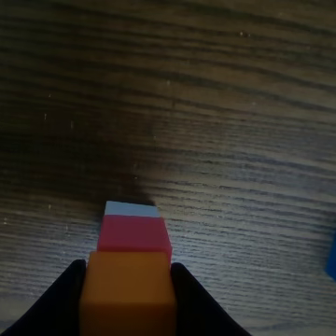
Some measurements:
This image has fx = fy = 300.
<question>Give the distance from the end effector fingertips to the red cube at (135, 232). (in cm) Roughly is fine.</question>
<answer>Around 2 centimetres</answer>
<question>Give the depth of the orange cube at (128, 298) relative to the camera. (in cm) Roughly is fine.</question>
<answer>Around 8 centimetres</answer>
